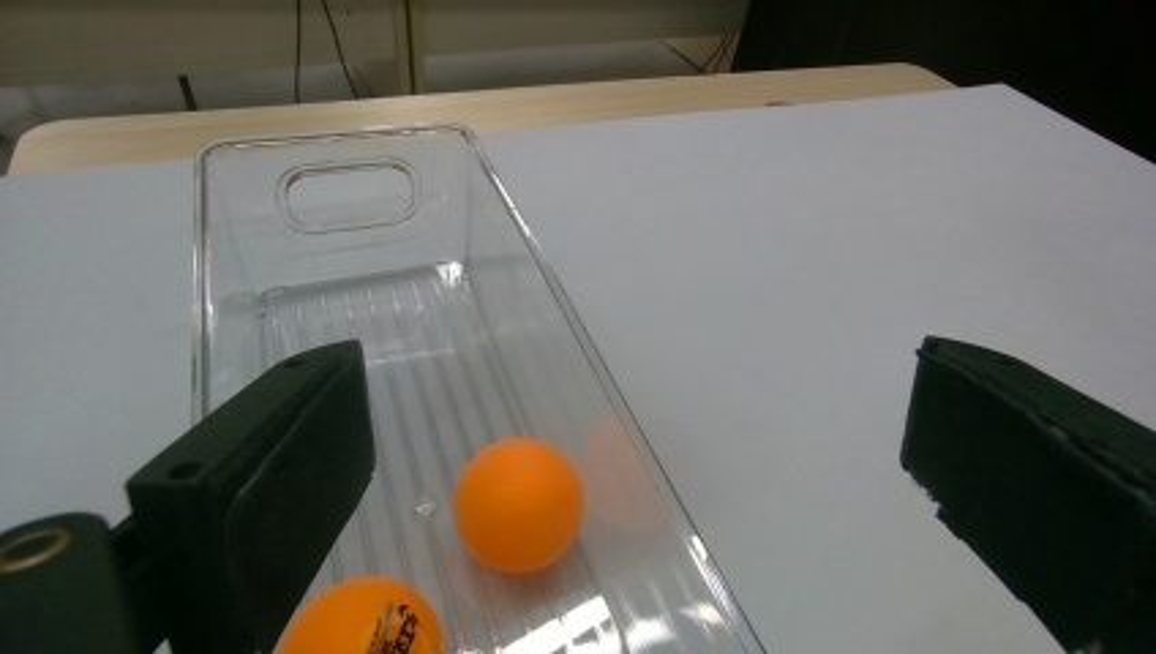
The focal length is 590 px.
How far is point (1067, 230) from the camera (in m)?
0.401
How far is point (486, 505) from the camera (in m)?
0.170
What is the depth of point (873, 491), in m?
0.234
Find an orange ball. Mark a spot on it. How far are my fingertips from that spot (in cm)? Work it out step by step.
Where the fingertips would meet: at (628, 366), depth ≈ 11.4 cm
Orange ball: at (519, 500), depth ≈ 16.9 cm
Ahead = object depth − fingertip depth = 16.9 − 11.4 = 5.5 cm
Right of the fingertips ≈ -2.6 cm
Down from the fingertips ≈ 4.2 cm
Straight-line distance = √(ahead² + right² + down²) = √(5.5² + (-2.6)² + 4.2²) = 7.4 cm
